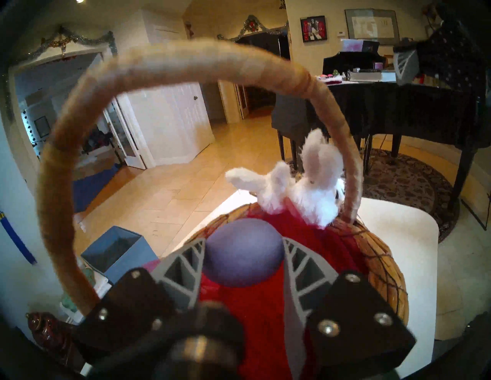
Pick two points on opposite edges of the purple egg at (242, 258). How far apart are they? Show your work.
Physical size ~ 4.0 cm
Edges: (242, 286), (244, 218)
Apparent size = sqrt((244 - 242)**2 + (286 - 218)**2) = 68 px
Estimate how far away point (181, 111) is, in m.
2.83
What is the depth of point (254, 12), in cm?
324.7
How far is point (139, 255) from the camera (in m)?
1.12
